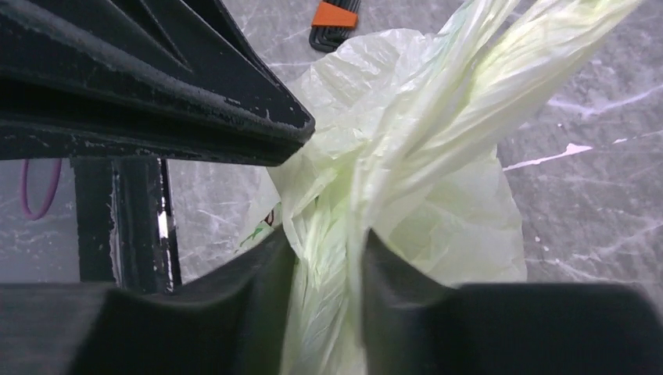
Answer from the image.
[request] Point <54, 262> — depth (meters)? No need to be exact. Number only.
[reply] 0.40
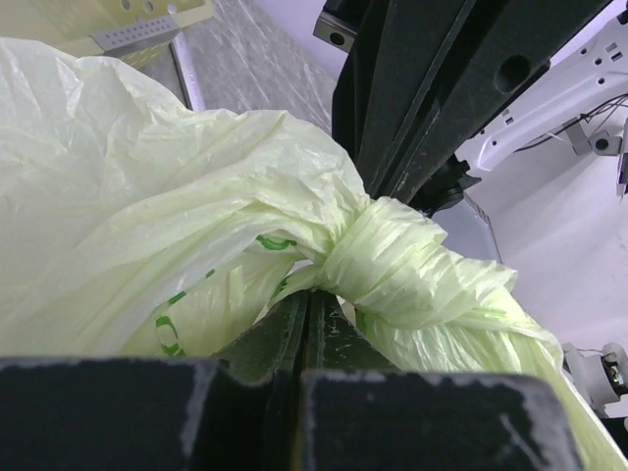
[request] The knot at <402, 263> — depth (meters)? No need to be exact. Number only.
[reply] 0.10
